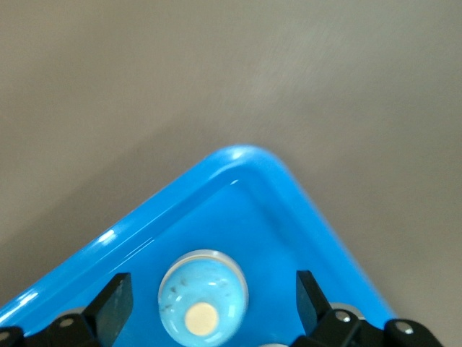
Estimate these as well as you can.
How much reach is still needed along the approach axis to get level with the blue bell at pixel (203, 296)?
16 mm.
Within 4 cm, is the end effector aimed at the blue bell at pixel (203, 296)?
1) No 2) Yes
2
